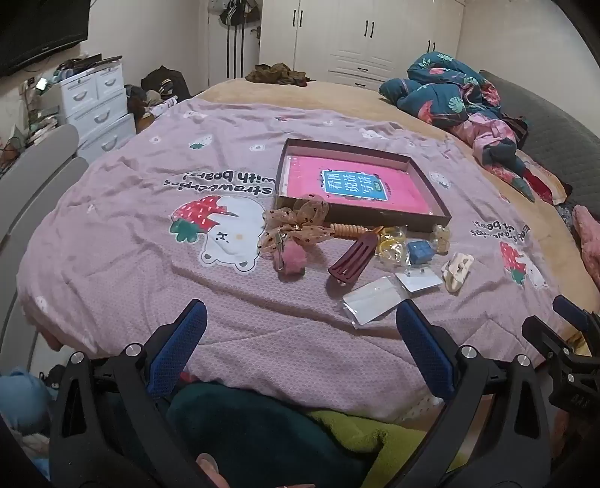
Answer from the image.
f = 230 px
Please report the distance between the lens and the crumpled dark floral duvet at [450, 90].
87.3 cm

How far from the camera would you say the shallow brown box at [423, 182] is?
43.8 cm

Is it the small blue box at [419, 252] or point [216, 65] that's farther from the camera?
Point [216, 65]

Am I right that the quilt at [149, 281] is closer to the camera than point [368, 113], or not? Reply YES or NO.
YES

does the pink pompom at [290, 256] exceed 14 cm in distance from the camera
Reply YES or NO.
YES

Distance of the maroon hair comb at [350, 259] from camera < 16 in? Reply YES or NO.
YES

